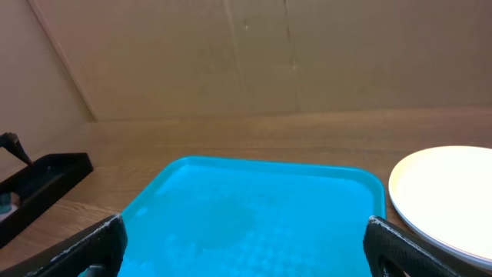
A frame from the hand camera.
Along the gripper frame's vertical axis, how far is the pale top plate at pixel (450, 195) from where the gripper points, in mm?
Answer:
down: 134
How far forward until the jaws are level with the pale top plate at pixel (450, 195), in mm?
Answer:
195
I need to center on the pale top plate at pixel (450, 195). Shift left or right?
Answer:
right
